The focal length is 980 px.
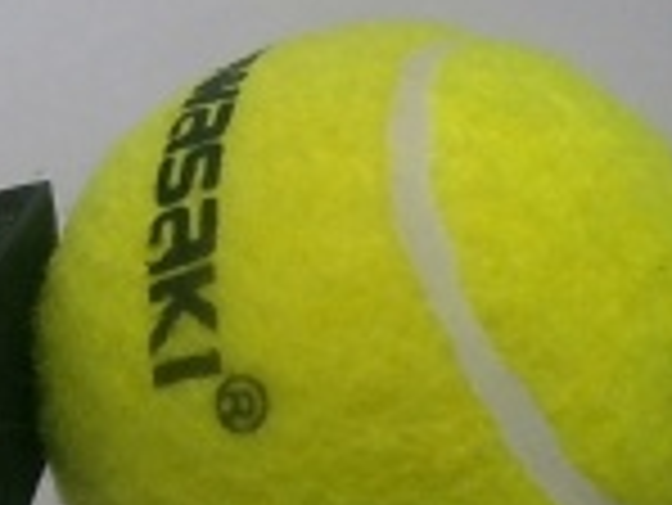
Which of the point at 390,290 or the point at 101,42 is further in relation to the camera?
the point at 101,42

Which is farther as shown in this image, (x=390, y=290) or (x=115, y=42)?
(x=115, y=42)

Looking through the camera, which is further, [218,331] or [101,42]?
[101,42]

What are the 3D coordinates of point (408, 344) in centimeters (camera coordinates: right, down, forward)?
(0.6, 0.7, 7.7)

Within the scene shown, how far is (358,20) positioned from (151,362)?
23.6 centimetres

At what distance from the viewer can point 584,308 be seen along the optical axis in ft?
0.262

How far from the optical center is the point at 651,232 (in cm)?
8.7

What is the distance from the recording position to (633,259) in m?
0.084

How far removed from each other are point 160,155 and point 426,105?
25mm

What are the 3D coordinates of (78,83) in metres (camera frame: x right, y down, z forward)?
(-0.074, -0.048, 0.285)

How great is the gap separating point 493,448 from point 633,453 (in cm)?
1.2

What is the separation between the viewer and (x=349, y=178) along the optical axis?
0.083m

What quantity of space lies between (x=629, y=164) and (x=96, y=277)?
4.9 cm

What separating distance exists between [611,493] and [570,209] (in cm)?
2.4

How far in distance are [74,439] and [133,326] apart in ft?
0.043

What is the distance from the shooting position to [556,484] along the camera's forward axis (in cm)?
7.7

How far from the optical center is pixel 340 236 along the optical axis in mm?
80

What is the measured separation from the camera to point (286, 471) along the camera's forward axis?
0.254 feet

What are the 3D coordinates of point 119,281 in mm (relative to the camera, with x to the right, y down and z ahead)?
(-19, 3, 87)

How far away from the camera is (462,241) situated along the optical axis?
0.261 feet

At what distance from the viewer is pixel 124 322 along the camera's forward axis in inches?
3.35
